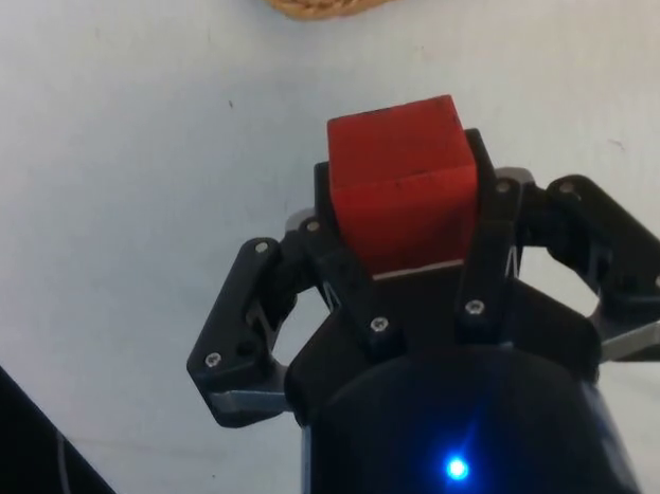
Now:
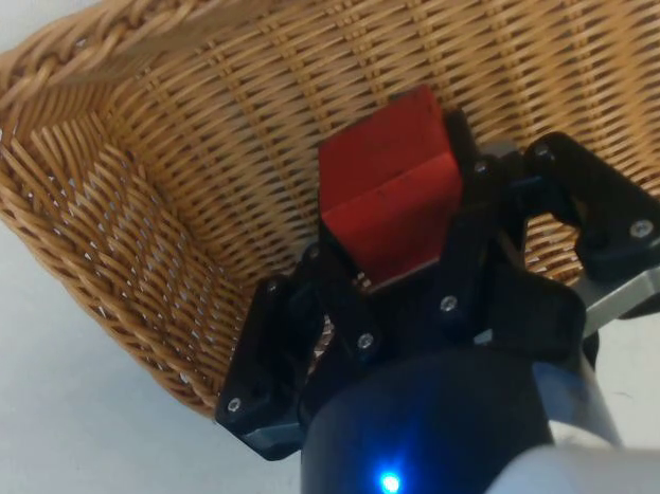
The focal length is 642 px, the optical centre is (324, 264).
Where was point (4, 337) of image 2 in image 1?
out of view
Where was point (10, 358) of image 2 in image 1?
out of view
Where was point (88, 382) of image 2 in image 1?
[120, 18]
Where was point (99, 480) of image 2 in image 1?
[100, 166]
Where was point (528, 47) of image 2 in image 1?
out of view
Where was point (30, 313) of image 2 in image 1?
out of view
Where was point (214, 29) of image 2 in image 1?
out of view
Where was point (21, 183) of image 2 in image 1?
out of view
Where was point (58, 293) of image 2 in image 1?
out of view
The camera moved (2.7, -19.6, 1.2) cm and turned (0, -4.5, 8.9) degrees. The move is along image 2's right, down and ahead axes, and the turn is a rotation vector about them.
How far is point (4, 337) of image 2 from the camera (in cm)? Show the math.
Same point in image 1: out of view, so can't triangulate
Depth ≈ 35.3 cm
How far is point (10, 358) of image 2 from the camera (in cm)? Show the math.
Same point in image 1: out of view, so can't triangulate
Depth ≈ 36.4 cm
